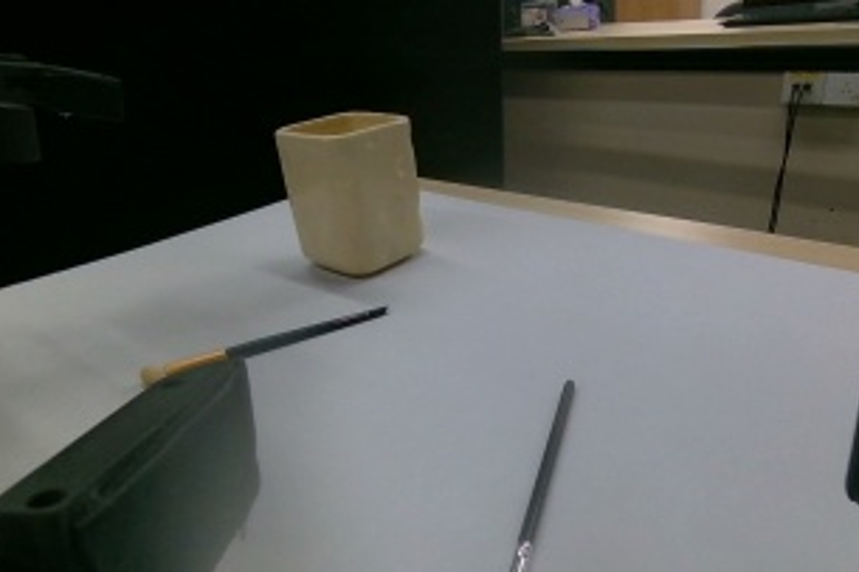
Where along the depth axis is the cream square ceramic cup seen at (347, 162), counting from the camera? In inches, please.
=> The estimated depth of the cream square ceramic cup seen at (347, 162) from the camera is 17.0 in.
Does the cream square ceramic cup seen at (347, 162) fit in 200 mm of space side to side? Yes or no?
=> Yes.
